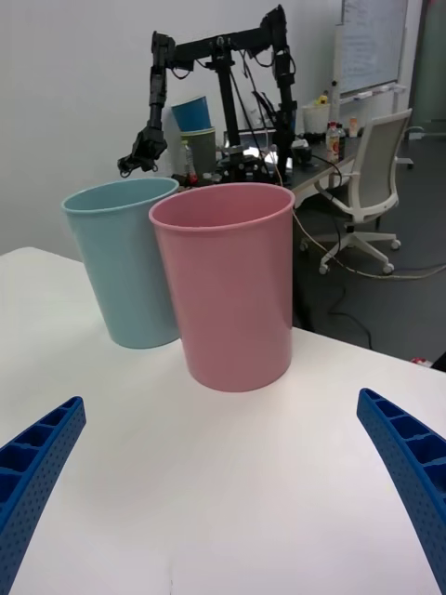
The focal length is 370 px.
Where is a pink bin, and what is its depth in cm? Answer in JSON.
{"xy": [229, 288], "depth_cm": 38.0}
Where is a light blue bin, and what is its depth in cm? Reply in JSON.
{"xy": [120, 266], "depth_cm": 48.7}
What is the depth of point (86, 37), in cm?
152.5
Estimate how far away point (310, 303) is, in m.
2.166
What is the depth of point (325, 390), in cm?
44.8
